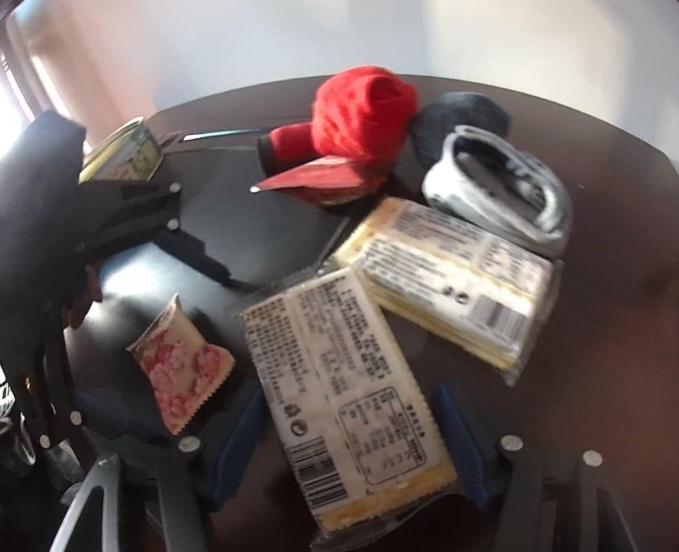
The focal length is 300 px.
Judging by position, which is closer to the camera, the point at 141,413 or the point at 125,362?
the point at 141,413

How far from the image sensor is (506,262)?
123 mm

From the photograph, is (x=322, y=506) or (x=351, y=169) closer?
(x=322, y=506)

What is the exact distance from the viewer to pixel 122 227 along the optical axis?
141 mm

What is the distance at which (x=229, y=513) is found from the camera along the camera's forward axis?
0.312ft

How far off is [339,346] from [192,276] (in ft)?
0.430

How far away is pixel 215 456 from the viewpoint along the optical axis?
0.066m

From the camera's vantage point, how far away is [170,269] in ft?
0.653

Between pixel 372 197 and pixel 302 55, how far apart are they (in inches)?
15.90

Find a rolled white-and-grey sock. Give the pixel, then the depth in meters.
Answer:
(504,194), 0.118 meters

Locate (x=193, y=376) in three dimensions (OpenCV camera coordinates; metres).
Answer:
(-0.072, 0.047, 0.126)

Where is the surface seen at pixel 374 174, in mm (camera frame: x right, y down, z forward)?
(22, -67, 186)

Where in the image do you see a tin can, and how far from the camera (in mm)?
[123, 155], 275 mm

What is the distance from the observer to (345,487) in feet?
0.266

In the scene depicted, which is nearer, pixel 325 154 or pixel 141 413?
pixel 141 413

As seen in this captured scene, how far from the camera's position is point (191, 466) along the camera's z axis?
6.0 centimetres

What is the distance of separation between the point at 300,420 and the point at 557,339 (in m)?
0.123

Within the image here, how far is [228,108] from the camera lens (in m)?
0.434

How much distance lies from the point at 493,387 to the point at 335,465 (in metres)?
0.074
